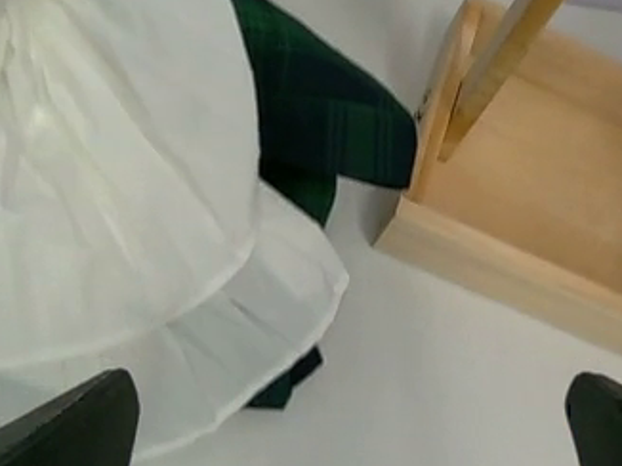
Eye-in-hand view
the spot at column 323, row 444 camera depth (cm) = 46
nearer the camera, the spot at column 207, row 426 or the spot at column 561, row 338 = spot at column 207, row 426
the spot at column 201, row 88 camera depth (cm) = 40
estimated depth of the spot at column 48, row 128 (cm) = 36
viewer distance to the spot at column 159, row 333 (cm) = 40
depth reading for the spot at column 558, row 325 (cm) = 55
